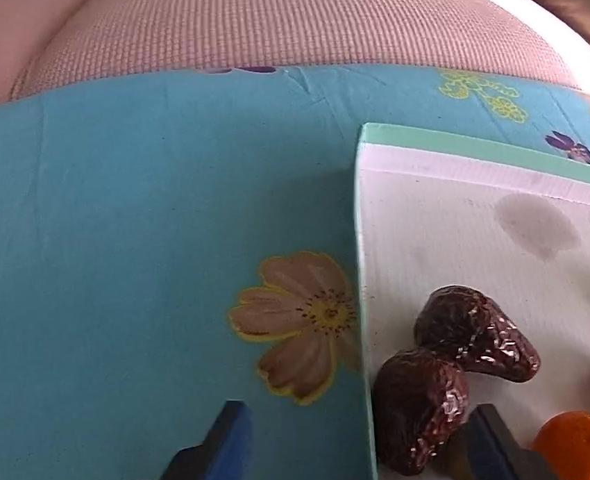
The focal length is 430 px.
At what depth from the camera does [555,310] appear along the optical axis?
184 millimetres

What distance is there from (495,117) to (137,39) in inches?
12.48

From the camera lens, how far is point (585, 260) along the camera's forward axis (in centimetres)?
20.8

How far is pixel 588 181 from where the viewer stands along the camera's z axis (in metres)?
0.228

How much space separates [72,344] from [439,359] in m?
0.150

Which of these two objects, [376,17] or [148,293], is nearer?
[148,293]

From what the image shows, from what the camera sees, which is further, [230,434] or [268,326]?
[268,326]

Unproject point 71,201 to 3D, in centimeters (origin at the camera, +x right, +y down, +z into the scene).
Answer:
(-12.4, -2.4, 21.2)

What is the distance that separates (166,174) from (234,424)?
0.163 m

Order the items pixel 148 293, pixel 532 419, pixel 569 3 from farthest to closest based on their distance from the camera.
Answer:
pixel 569 3 → pixel 148 293 → pixel 532 419

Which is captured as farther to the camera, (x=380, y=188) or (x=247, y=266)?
(x=380, y=188)

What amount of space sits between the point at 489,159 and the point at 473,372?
127 millimetres

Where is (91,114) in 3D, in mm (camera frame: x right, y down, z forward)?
(-139, -87, 258)

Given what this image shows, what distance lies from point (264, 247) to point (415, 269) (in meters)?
0.072

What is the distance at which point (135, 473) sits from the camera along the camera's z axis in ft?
0.437

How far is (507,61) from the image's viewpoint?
384mm

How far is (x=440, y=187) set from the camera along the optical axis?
230 mm

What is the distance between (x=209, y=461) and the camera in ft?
0.268

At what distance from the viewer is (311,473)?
0.454 feet

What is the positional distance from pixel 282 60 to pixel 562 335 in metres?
0.296

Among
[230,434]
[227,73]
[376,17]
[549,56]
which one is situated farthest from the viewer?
[549,56]

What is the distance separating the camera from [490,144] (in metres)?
0.219

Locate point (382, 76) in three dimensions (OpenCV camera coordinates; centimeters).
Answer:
(6.4, -12.8, 30.9)
